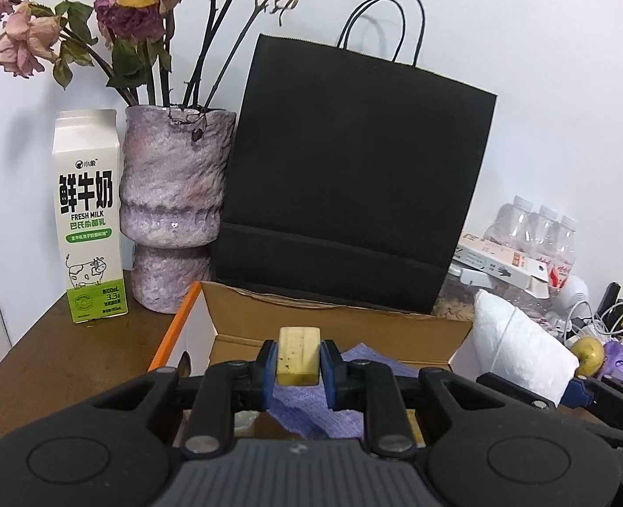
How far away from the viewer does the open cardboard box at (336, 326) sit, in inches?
Depth: 13.5 in.
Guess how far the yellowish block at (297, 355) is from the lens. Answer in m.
Around 0.136 m.
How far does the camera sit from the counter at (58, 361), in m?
The depth is 0.244 m.
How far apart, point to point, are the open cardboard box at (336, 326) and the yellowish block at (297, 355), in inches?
Roughly 8.4 in in a straight line.
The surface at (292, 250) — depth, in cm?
The depth is 34.1 cm.
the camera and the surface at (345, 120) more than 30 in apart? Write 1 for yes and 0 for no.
0
